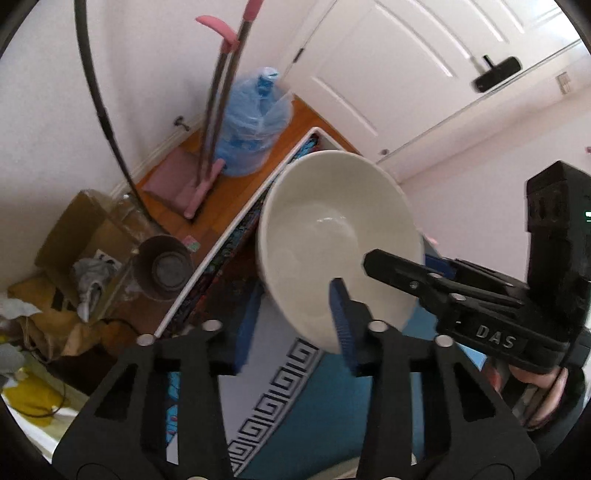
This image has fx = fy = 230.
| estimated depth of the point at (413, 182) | 104.2cm |
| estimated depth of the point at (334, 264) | 14.2cm |
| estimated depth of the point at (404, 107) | 77.1cm |
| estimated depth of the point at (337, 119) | 102.4cm |
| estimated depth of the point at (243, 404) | 9.8cm |
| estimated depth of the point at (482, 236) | 48.1cm |
